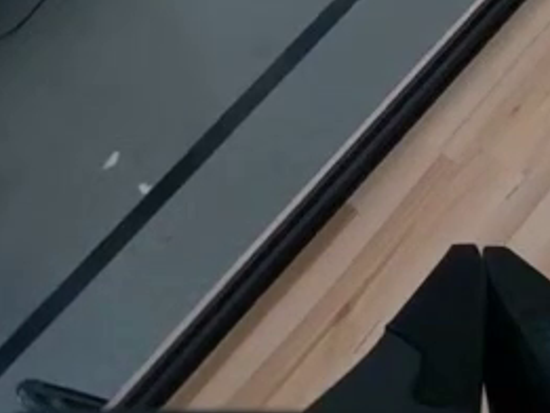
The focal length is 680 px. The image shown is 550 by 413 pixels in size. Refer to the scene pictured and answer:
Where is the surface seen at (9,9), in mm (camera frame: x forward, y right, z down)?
(2810, -982, -753)

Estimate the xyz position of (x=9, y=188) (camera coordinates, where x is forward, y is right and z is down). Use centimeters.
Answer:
(229.9, -78.8, -6.0)

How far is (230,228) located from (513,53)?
1.31 meters

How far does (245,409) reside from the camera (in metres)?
0.52

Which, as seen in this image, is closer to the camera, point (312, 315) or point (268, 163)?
point (312, 315)

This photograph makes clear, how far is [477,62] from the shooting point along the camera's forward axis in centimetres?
56.4

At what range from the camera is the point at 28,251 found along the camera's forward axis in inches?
83.58

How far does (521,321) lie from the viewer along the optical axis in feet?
0.25

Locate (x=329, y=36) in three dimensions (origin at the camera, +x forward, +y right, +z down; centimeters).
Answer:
(197.3, 16.1, -49.2)

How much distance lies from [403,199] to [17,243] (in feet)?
5.99

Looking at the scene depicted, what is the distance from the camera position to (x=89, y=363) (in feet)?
5.98

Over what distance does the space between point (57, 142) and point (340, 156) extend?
187.8cm

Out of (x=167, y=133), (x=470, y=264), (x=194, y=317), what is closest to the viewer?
(x=470, y=264)

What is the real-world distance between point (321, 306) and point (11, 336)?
1.65 m

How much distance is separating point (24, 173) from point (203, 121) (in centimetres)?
62.4

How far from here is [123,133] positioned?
2.18 meters

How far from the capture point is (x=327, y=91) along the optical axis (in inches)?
73.90

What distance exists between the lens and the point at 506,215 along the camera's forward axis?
19.20 inches

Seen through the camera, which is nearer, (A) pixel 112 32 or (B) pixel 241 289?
(B) pixel 241 289

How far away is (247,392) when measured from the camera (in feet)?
1.74

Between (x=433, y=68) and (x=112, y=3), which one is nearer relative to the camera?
(x=433, y=68)

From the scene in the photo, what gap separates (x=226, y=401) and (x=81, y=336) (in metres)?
1.43

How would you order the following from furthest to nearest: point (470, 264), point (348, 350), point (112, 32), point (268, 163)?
point (112, 32)
point (268, 163)
point (348, 350)
point (470, 264)
